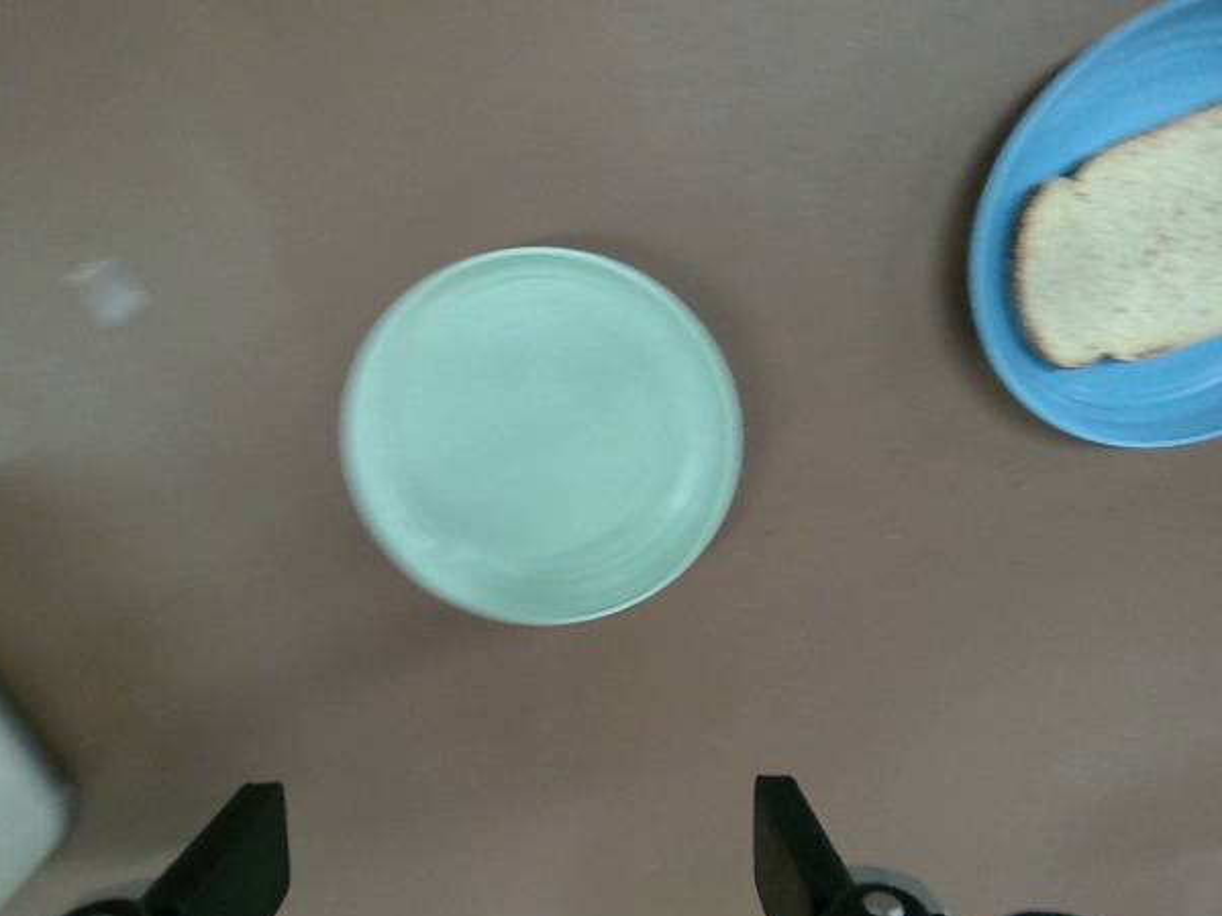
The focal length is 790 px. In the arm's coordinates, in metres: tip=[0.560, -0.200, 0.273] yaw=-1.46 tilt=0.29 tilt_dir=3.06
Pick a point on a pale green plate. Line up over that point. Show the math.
Pale green plate: at (543, 433)
Where the gripper would land: (583, 429)
Offset right in the picture ≈ -0.021 m
Offset up in the picture ≈ -0.002 m
Picture right, in the arm's axes = (cos(yaw), sin(yaw)) = (cos(-1.46), sin(-1.46)) = (0.111, -0.994)
Picture up, in the arm's axes = (-sin(yaw), cos(yaw)) = (0.994, 0.111)
Move = offset right × picture right + offset up × picture up = -0.021 × (0.111, -0.994) + (-0.002) × (0.994, 0.111) = (-0.004, 0.021) m
Target = tip + move = (0.560, -0.200) + (-0.004, 0.021) = (0.556, -0.179) m
Length of the move = √((-0.004)² + 0.021²) = 0.021 m
Already lined up (within 0.02 m)? 0.021 ≥ 0.02, so no
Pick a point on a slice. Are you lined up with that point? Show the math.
Slice: at (1131, 268)
Where the gripper would land: (583, 429)
Offset right in the picture ≈ 0.257 m
Offset up in the picture ≈ 0.081 m
Picture right, in the arm's axes = (cos(yaw), sin(yaw)) = (cos(-1.46), sin(-1.46)) = (0.111, -0.994)
Picture up, in the arm's axes = (-sin(yaw), cos(yaw)) = (0.994, 0.111)
Move = offset right × picture right + offset up × picture up = 0.257 × (0.111, -0.994) + 0.081 × (0.994, 0.111) = (0.109, -0.246) m
Target = tip + move = (0.560, -0.200) + (0.109, -0.246) = (0.669, -0.446) m
Length of the move = √(0.109² + (-0.246)²) = 0.269 m
Lined up (within 0.02 m)? 0.269 ≥ 0.02, so no
